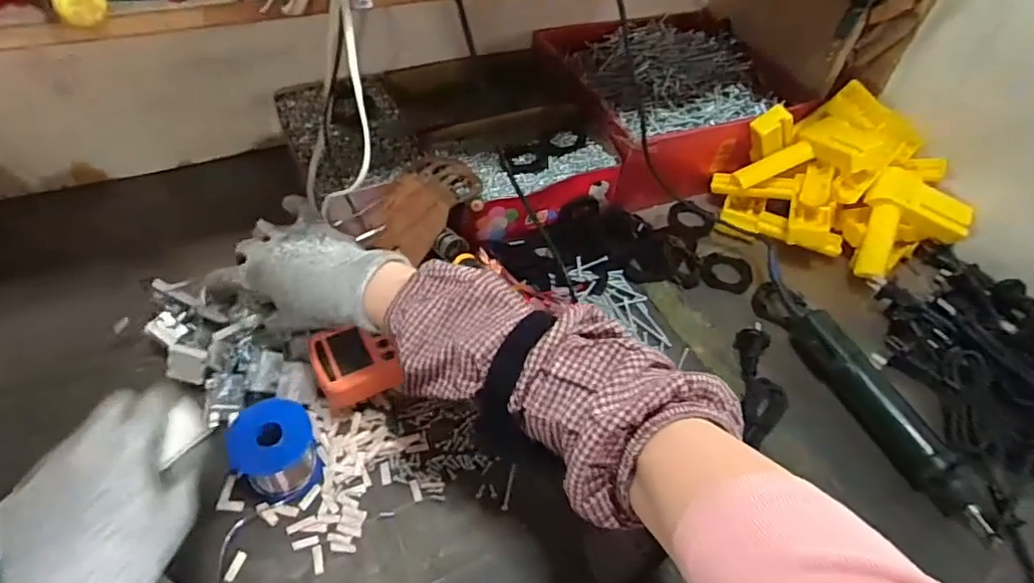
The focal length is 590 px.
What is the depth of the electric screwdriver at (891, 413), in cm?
56.4
